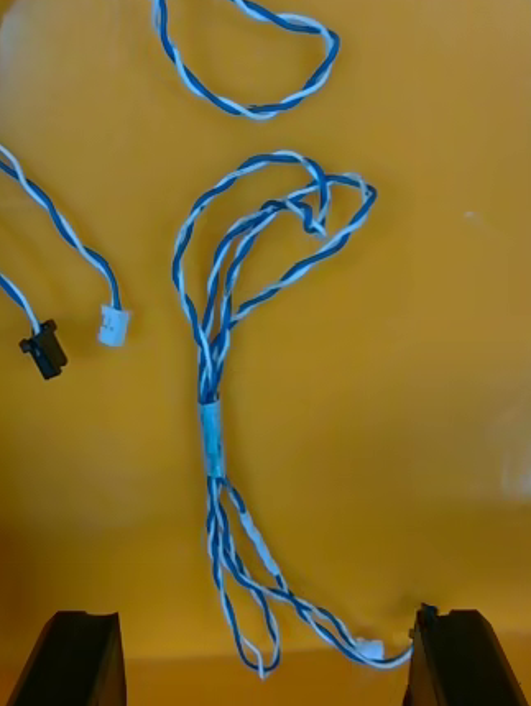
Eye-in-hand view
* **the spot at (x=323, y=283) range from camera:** 5.5in
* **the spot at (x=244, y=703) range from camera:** 7.0in
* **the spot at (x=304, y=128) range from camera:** 5.0in
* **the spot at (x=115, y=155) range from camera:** 5.1in
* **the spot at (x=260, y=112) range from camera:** 4.8in
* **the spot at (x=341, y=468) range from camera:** 6.3in
